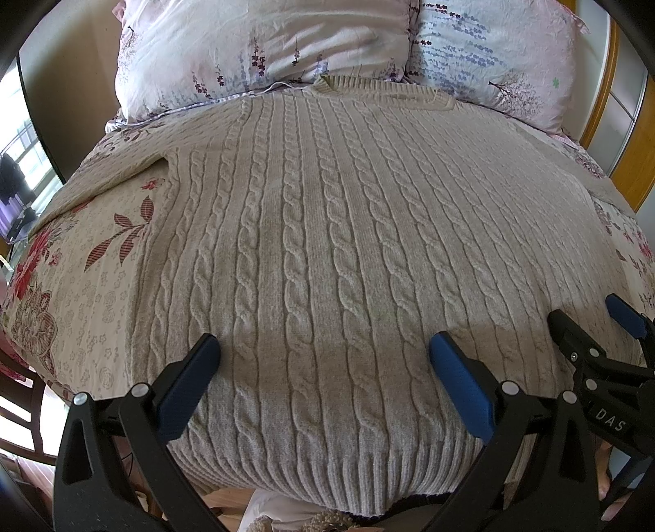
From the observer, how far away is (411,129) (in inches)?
9.10

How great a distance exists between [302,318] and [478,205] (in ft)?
0.495

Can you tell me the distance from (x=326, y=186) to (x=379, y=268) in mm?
72

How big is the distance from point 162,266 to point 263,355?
0.085 meters

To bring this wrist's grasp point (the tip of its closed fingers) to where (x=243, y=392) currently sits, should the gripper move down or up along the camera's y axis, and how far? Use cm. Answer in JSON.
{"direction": "down", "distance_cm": 1.9}

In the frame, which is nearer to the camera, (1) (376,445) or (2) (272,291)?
(1) (376,445)

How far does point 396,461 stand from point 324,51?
434mm

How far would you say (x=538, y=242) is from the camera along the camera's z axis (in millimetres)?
141

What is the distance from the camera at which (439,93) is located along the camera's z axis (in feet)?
0.969

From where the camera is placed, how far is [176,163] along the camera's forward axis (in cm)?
18.3

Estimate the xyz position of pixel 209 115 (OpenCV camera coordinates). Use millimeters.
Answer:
(-152, -199, 260)

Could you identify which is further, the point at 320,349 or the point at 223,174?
the point at 223,174

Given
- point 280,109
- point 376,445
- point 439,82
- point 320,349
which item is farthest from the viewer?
point 439,82

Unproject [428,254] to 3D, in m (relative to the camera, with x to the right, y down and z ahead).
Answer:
(0.058, -0.007, 0.134)

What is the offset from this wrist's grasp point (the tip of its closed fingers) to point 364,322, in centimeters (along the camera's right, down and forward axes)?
(1.8, -1.0, -1.8)

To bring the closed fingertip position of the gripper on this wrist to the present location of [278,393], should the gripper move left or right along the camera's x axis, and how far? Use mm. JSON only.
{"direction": "left", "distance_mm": 19}

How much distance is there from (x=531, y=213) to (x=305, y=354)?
0.692ft

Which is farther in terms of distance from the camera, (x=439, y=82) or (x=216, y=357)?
(x=439, y=82)

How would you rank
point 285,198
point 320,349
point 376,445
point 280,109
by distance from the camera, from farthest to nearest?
point 280,109 > point 285,198 > point 320,349 > point 376,445

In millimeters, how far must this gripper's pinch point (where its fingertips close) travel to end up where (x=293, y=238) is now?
55

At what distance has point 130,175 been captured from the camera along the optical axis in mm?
196

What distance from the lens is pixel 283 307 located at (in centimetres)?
11.8

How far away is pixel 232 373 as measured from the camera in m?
0.100

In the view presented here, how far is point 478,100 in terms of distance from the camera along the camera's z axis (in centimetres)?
32.5

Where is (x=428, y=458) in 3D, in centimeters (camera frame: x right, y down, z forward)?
(4.3, 8.1, 7.7)

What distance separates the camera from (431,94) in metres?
0.298

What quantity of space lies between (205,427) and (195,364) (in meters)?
0.033
